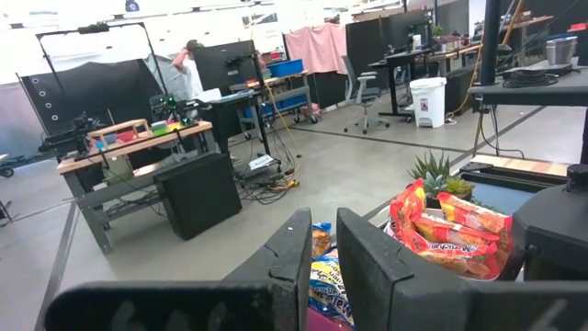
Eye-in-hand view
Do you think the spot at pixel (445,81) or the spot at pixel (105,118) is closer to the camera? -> spot at pixel (105,118)
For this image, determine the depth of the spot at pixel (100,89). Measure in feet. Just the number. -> 10.3
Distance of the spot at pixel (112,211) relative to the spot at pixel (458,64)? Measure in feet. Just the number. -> 16.2
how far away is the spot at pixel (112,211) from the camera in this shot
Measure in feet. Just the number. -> 8.8
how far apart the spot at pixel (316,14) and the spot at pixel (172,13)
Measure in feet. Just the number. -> 7.9
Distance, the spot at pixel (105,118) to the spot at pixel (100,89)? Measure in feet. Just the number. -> 1.1
